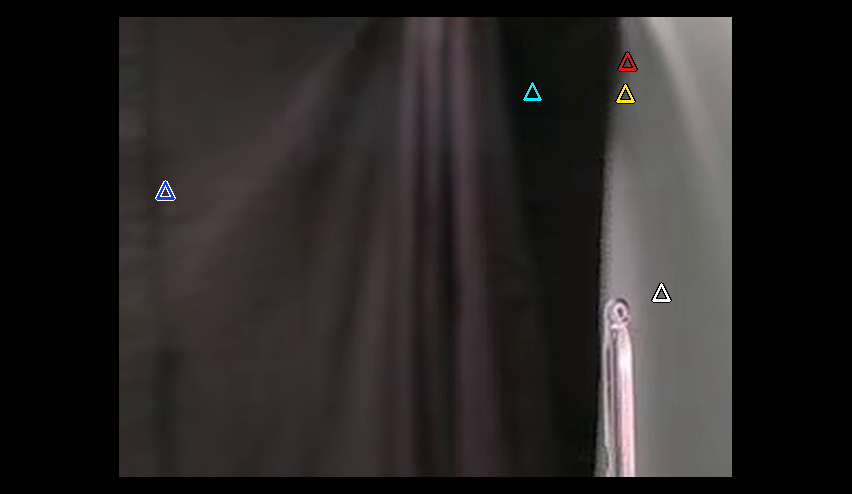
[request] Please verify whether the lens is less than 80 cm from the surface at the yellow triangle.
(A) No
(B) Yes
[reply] (A) No
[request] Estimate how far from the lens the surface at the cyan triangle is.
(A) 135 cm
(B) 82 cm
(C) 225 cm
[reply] (A) 135 cm
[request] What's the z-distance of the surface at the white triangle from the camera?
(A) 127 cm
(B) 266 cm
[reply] (A) 127 cm
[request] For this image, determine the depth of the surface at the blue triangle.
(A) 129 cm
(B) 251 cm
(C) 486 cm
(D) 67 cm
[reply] (A) 129 cm
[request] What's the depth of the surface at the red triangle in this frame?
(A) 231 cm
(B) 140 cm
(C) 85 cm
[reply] (B) 140 cm
